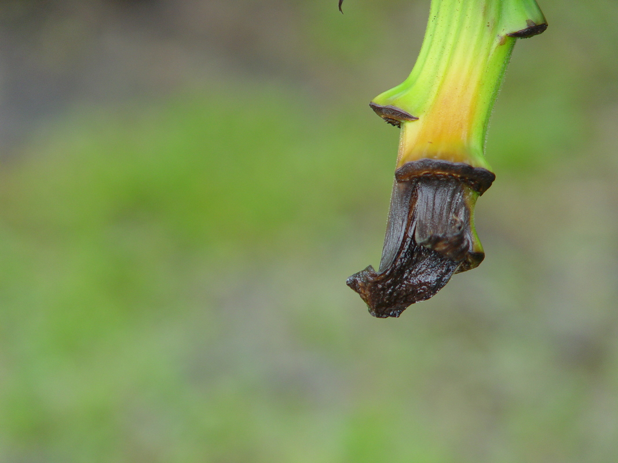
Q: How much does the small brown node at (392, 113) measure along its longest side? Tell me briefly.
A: The actual length of the small brown node at (392, 113) is close to 1.4 cm.
